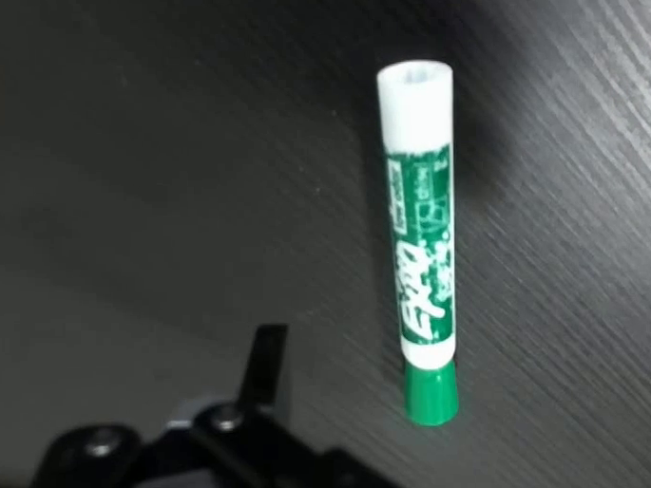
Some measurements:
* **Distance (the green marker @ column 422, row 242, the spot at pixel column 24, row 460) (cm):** 18.1
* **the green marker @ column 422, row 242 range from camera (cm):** 18.7
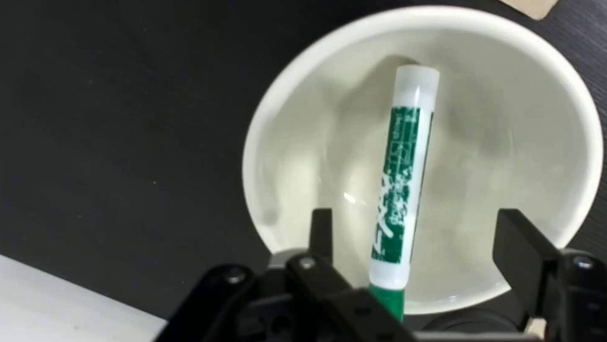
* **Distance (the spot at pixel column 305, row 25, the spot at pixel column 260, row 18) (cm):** 1.9
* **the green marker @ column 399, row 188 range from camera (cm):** 18.8
